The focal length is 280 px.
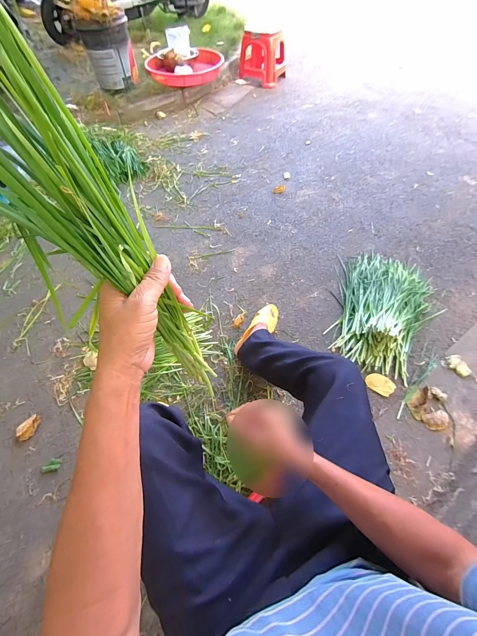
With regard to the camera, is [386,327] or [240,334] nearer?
[386,327]

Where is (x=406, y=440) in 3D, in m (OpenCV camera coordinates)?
(0.504, 0.369, 0.831)

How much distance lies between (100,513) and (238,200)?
4.548ft

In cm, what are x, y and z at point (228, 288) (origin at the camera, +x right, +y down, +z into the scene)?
(-4.0, -12.0, 112.8)

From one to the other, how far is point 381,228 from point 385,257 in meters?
0.18

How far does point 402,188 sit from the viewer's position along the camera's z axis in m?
1.40

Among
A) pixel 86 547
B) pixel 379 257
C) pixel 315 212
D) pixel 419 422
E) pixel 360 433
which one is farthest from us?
pixel 315 212

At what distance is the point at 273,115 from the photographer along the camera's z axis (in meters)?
1.78

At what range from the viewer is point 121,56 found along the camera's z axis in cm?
160.1

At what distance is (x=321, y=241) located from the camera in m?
1.24

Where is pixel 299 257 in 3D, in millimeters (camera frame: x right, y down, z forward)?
(263, -261, 1199)

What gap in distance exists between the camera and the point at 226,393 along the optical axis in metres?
0.91

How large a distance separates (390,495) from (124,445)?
0.34 metres

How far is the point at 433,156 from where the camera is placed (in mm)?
1500

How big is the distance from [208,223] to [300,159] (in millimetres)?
684

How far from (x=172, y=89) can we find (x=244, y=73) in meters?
0.65

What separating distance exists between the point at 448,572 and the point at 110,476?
374 millimetres

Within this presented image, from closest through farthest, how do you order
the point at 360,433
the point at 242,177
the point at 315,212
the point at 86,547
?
the point at 86,547 → the point at 360,433 → the point at 315,212 → the point at 242,177

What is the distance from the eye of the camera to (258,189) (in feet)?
4.67

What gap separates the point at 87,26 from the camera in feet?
4.71

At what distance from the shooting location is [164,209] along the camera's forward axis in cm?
136.2

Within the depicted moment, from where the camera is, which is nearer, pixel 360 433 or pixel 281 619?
pixel 281 619
